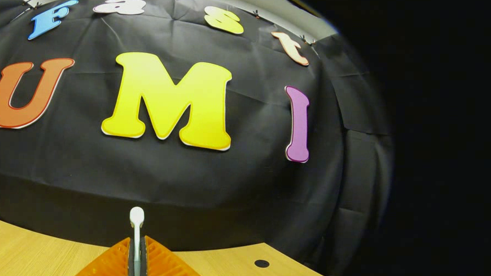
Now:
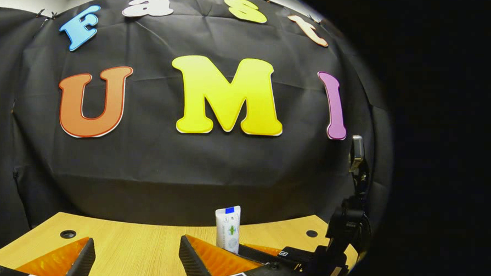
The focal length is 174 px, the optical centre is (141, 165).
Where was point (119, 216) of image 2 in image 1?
[27, 225]
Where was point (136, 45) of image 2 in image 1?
[89, 38]
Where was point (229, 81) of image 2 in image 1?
[175, 83]
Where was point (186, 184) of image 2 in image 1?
[101, 196]
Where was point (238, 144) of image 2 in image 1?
[173, 154]
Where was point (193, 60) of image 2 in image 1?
[140, 57]
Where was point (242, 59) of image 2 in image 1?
[197, 62]
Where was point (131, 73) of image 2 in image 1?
[71, 65]
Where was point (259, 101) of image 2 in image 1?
[207, 109]
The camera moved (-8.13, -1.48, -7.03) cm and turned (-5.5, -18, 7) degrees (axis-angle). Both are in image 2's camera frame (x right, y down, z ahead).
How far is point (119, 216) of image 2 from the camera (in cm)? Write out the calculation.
In image 1: (27, 225)
Lens distortion: too large to triangulate
Depth by eye ≈ 51.8 cm
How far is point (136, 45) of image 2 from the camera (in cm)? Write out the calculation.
In image 1: (89, 38)
Lens distortion: too large to triangulate
Depth by eye ≈ 46.9 cm
